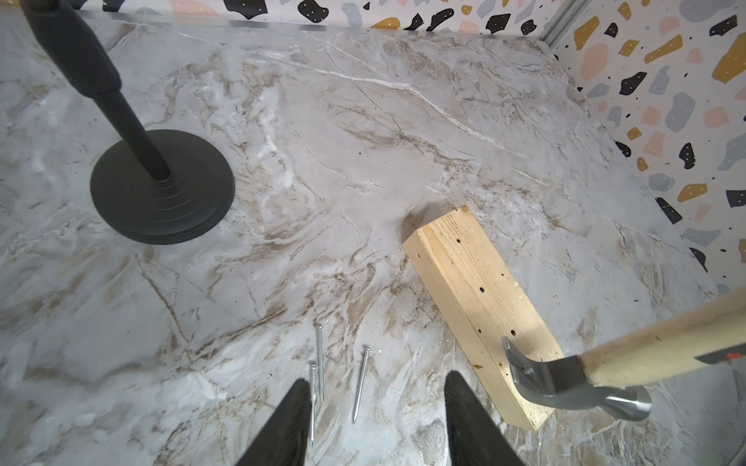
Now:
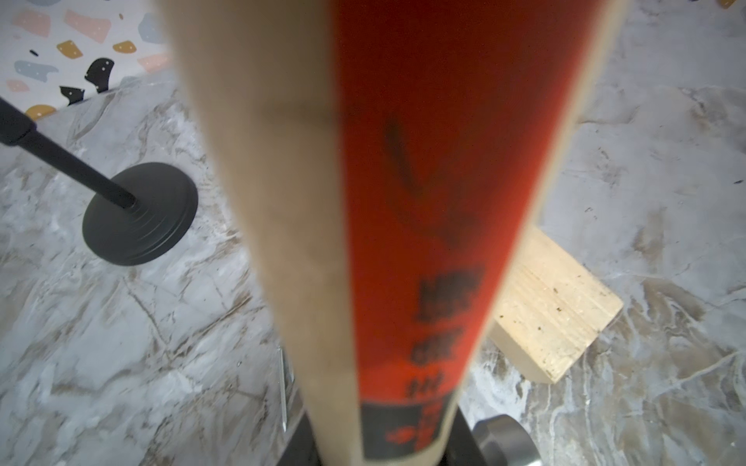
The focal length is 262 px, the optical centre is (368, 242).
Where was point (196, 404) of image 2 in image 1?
[219, 411]
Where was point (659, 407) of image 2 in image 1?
[579, 452]
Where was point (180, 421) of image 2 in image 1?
[199, 428]
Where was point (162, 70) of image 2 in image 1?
[197, 23]
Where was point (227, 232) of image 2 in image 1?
[265, 235]
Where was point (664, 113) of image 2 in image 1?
[604, 236]
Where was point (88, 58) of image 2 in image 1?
out of view
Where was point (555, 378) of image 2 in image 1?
[536, 427]
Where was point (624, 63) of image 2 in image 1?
[587, 188]
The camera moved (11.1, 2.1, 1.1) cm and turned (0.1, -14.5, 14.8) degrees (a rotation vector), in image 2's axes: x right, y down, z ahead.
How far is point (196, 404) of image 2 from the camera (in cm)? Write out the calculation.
In image 1: (219, 411)
Lens distortion: small, but non-square pixels can throw off triangulation
Depth ≈ 21.1 cm
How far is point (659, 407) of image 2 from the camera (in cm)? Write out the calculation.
In image 1: (579, 452)
Lens distortion: small, but non-square pixels can throw off triangulation
Depth ≈ 19.3 cm
